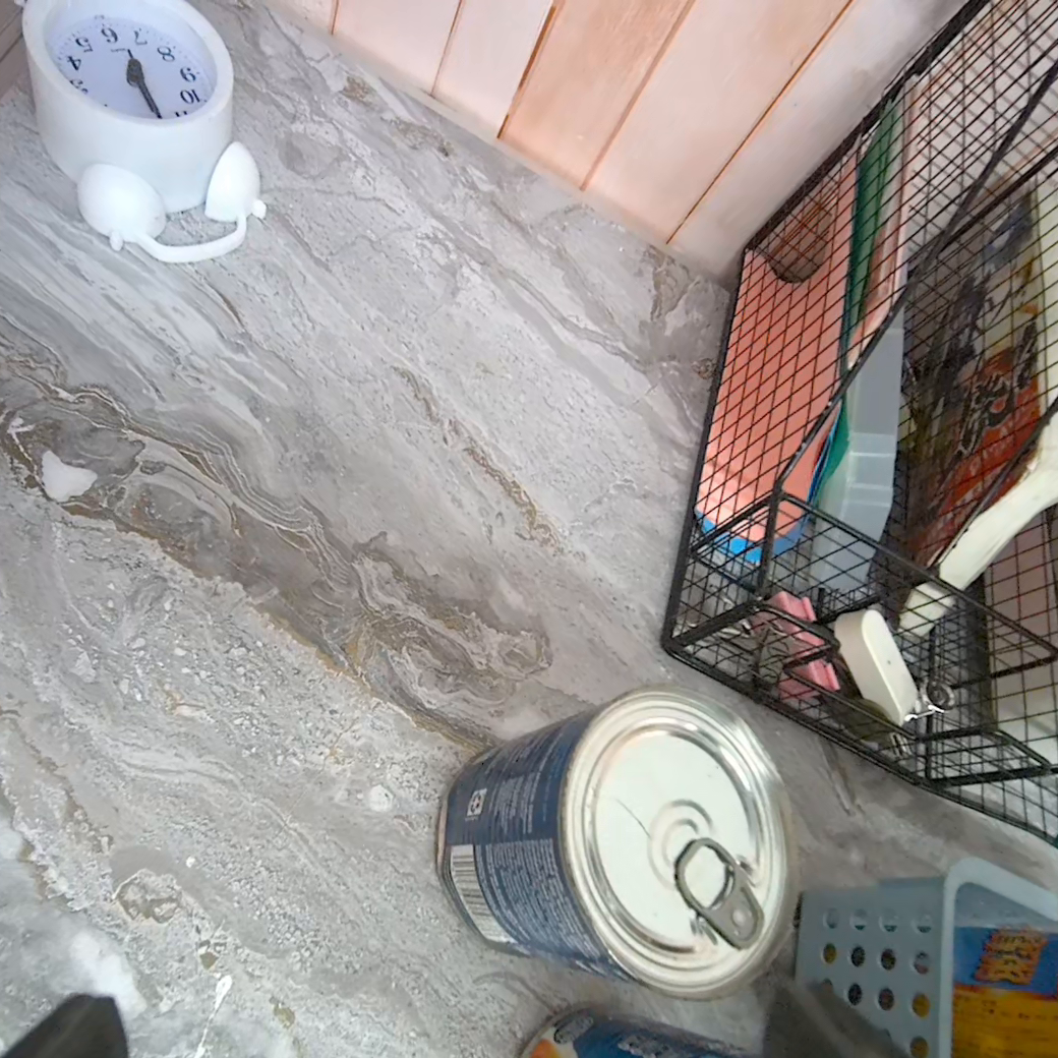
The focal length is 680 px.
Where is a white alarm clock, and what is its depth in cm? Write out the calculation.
Pixel: (127, 61)
Edges: (46, 147), (232, 101)
Span in pixels = sqrt((232 - 46)**2 + (147 - 101)**2) = 192 px
True span ~ 8.6 cm
Distance = focal length * true span / span in pixels = 680 * 8.6 / 192 = 30.5 cm
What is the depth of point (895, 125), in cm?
35.7
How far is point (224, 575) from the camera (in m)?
0.291
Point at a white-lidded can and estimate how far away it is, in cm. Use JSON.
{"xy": [615, 841], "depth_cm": 20.1}
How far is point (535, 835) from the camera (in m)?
0.210
